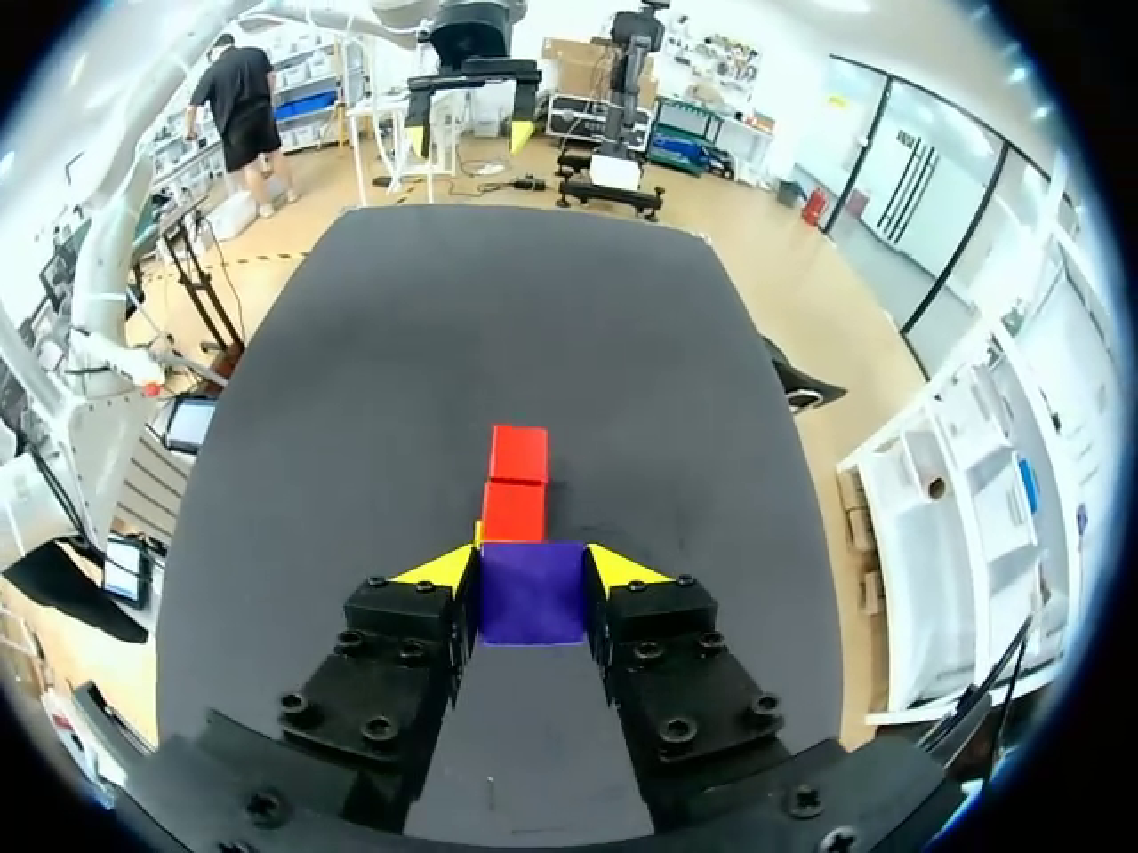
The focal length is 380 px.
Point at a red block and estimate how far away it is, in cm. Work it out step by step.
Pixel: (520, 448)
Opposite edges: (490, 453), (547, 456)
Apparent size = sqrt((547 - 490)**2 + (456 - 453)**2) = 57 px
Real size ~ 2.9 cm
Distance = focal length * real size / apparent size = 380 * 2.9 / 57 = 19.3 cm
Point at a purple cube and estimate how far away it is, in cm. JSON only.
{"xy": [530, 578], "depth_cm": 10.4}
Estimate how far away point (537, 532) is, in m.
0.169
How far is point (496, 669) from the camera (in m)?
0.223
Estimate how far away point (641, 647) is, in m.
0.067
